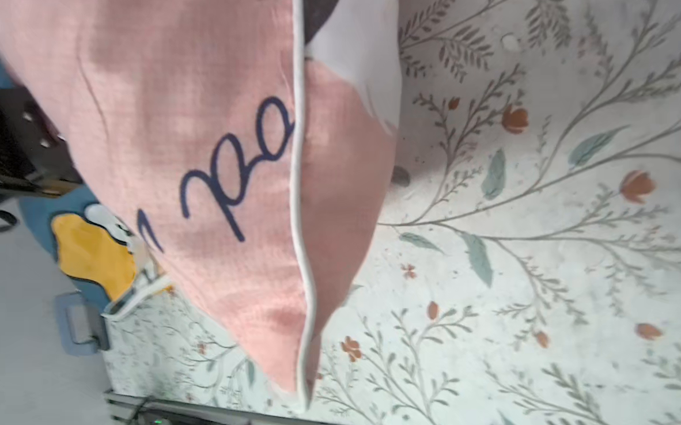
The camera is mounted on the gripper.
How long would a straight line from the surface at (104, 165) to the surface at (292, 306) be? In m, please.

approximately 0.073 m

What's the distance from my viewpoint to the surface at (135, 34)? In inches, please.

approximately 4.6 in

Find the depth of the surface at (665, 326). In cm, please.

approximately 14.7 cm

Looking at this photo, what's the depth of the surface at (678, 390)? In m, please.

approximately 0.147 m

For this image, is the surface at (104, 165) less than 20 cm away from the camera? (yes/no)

yes

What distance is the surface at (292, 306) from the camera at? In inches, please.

approximately 4.8 in

